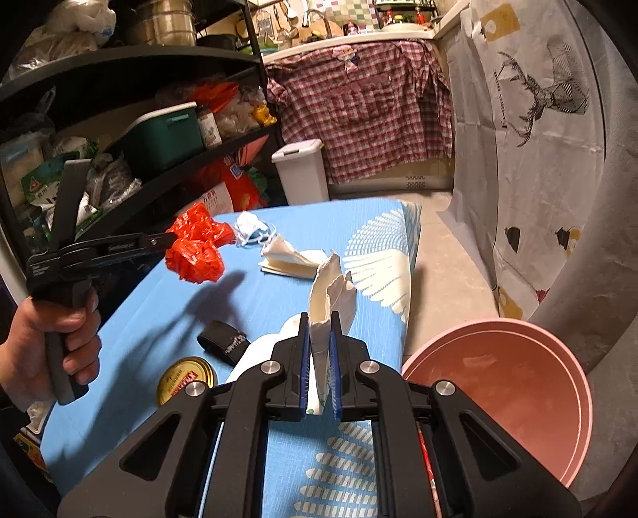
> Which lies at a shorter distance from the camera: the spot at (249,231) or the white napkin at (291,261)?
The white napkin
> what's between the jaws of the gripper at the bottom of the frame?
A crumpled piece of white paper or tissue-like material is between the jaws.
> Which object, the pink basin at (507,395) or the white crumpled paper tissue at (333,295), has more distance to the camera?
The pink basin
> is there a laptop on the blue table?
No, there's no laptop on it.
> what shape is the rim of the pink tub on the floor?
round
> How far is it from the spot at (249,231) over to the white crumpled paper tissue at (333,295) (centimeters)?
30.0 cm
